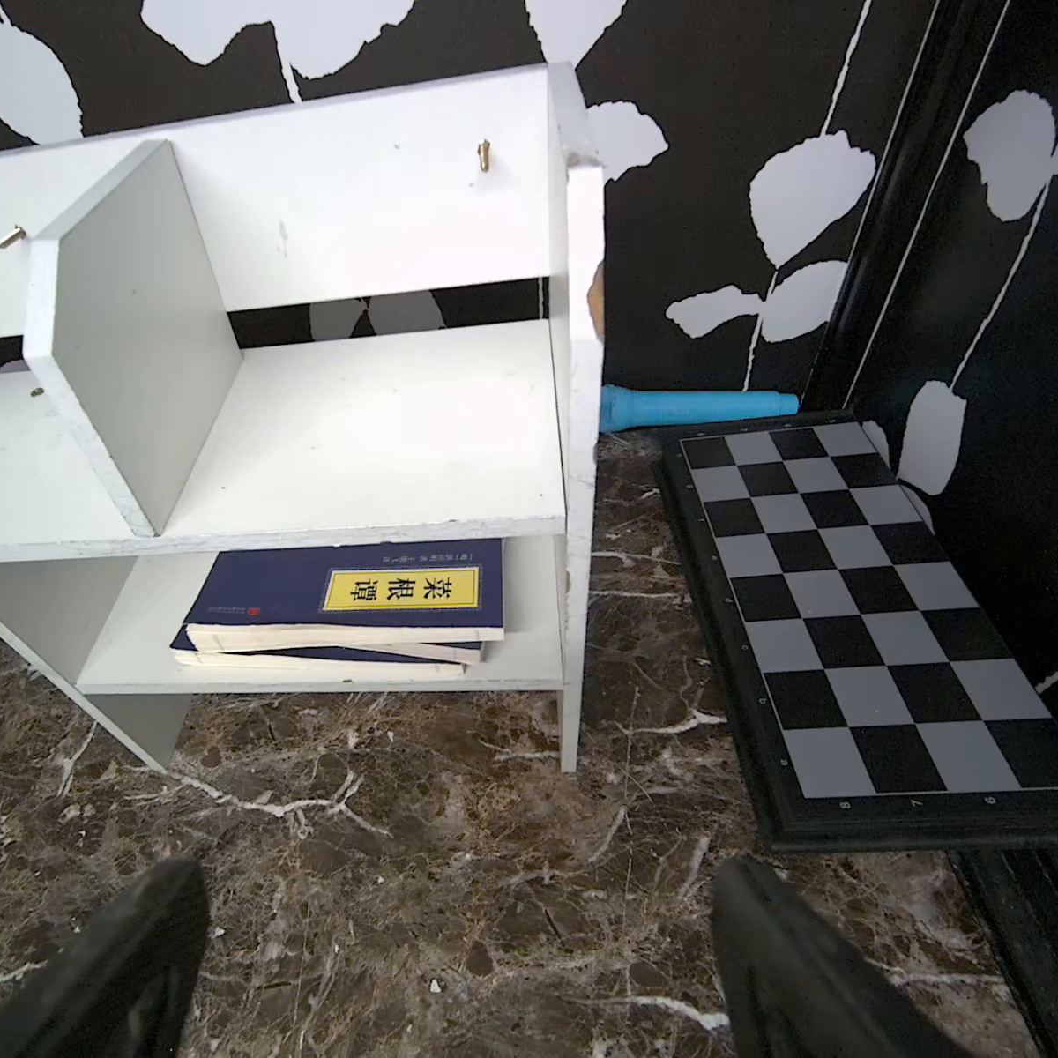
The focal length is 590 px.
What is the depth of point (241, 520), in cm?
26.8
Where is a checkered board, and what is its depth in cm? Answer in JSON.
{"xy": [901, 740], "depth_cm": 37.0}
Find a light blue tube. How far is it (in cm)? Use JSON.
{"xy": [630, 409], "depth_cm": 63.0}
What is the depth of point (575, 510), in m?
0.24
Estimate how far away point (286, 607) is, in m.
0.35
